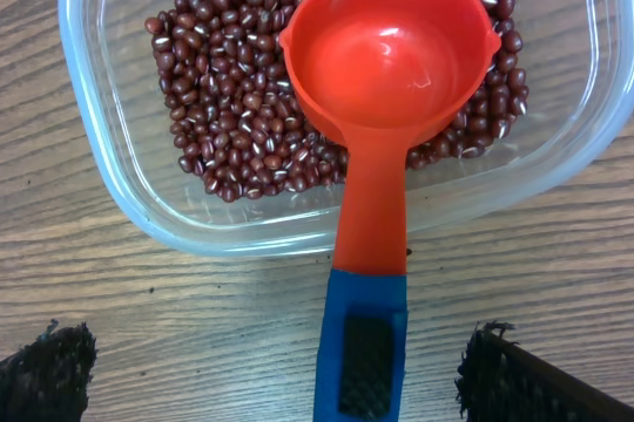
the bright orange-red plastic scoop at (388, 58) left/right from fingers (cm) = right 3.8
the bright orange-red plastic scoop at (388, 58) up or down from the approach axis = up
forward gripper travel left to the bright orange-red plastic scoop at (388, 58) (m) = 0.078
